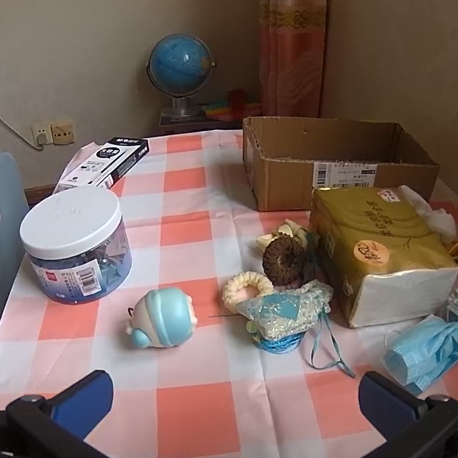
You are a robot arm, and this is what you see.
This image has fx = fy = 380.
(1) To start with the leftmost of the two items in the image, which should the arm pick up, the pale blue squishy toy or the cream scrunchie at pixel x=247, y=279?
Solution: the pale blue squishy toy
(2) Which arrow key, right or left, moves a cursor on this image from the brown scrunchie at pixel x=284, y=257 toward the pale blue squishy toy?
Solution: left
